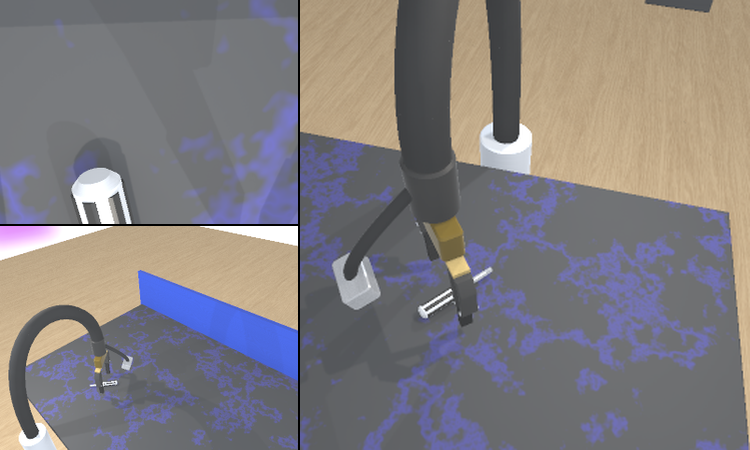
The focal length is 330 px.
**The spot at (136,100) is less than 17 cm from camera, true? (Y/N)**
Y

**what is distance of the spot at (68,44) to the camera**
roughly 10.4 cm

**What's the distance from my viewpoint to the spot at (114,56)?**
roughly 10.8 cm

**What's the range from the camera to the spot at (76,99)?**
roughly 10.9 cm

